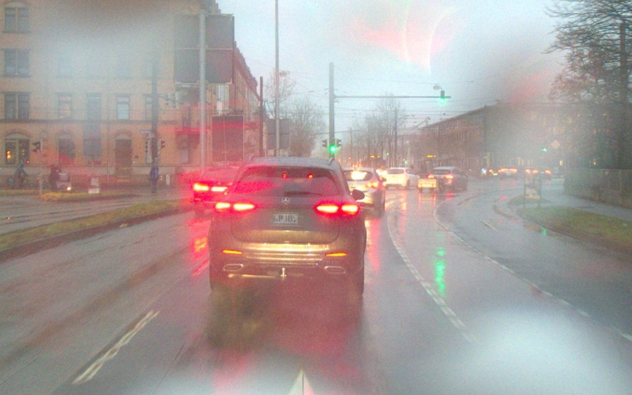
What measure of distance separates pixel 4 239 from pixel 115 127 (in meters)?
55.2

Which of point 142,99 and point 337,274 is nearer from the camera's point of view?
point 337,274

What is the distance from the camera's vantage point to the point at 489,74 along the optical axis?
3073cm

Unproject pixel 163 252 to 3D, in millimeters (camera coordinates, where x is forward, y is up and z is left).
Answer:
(9196, -558, 1643)

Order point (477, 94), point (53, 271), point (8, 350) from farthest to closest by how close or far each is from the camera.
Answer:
point (477, 94)
point (53, 271)
point (8, 350)

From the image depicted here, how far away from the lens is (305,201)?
9.30 m

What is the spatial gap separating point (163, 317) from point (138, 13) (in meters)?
65.4

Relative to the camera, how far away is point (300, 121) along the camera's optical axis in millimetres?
9271

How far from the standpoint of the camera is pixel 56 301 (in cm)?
1008

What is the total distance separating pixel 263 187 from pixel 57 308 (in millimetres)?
2604

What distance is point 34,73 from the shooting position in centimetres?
6956

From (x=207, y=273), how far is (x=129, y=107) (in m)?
64.3

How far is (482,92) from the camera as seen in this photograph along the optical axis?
101ft

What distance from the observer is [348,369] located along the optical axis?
9086mm

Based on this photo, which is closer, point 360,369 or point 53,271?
point 360,369

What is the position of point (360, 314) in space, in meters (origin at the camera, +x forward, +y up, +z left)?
(9.23, -1.21, -0.48)

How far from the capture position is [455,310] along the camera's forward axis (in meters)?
9.74

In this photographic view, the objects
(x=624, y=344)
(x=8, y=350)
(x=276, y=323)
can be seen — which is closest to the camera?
(x=8, y=350)

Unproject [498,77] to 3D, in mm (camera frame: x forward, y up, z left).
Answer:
(30671, 4127, -6597)

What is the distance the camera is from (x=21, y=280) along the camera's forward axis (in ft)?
38.7

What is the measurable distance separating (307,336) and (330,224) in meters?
1.17

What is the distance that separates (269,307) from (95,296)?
8.16 feet

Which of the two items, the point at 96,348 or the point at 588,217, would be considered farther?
the point at 588,217
